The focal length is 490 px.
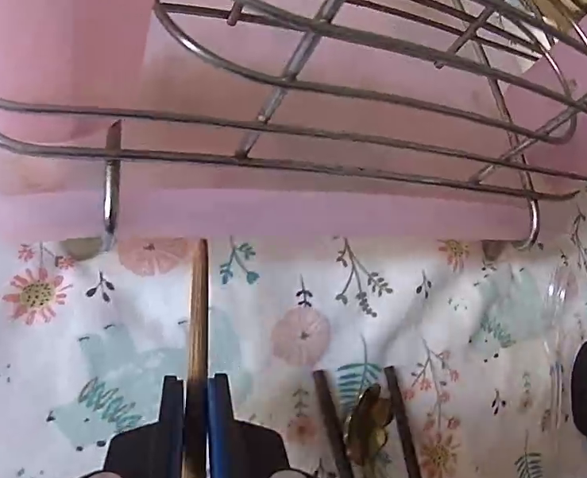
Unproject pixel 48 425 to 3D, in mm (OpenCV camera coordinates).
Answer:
(-73, 57, 128)

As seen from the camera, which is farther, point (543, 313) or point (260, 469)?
point (543, 313)

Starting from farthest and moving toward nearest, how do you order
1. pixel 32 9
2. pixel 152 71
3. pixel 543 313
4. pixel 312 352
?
pixel 543 313
pixel 312 352
pixel 152 71
pixel 32 9

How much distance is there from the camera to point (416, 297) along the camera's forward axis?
198 mm

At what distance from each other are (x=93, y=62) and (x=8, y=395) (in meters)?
0.10

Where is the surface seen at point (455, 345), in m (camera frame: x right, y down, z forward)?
(0.070, 0.044, 0.198)

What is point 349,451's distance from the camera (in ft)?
0.52

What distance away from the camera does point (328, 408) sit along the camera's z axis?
6.47 inches

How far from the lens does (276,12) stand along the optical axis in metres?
0.09

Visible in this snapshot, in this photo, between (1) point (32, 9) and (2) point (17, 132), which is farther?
(2) point (17, 132)

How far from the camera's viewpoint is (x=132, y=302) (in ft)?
0.51

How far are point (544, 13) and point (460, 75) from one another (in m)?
0.25

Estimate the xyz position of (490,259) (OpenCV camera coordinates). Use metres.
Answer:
(0.099, 0.009, 0.231)

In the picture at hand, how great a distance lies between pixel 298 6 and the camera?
19.5cm

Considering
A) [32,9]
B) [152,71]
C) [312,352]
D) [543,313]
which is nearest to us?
[32,9]

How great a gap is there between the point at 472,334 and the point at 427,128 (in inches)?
3.53

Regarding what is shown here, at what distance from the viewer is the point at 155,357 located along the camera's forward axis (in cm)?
15.1

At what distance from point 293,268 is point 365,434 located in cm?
6.6

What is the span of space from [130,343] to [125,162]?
5.8 centimetres

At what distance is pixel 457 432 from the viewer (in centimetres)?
18.4

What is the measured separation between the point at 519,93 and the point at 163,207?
0.552 feet

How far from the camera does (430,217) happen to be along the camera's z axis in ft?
0.60

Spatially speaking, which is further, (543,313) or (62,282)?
(543,313)
